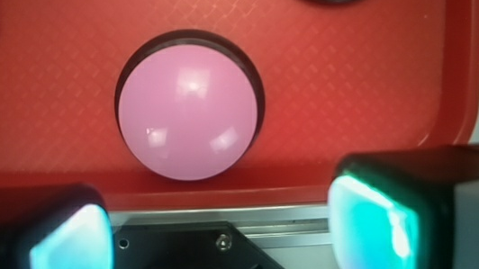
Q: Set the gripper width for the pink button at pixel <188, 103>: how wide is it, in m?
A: 0.069 metres
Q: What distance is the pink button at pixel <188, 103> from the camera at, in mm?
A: 146 millimetres
